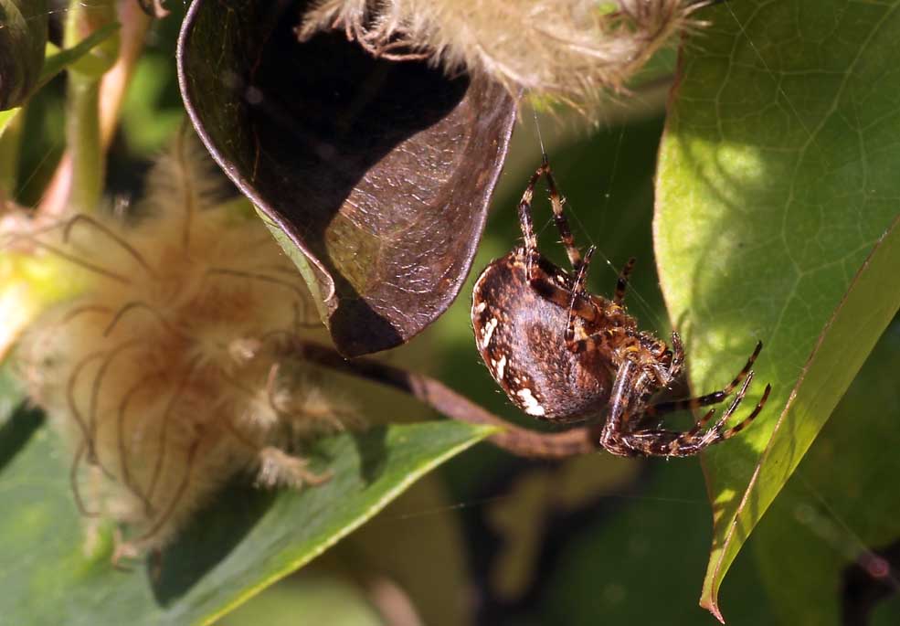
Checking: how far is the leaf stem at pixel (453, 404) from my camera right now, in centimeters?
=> 10.8 centimeters
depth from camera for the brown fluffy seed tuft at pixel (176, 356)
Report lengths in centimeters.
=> 11.3 centimeters
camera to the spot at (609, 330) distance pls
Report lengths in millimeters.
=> 110 millimeters
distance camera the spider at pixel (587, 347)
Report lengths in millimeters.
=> 110 millimeters
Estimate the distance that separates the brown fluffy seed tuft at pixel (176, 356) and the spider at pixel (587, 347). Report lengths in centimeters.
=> 2.9 centimeters
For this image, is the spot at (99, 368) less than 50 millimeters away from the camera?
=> No
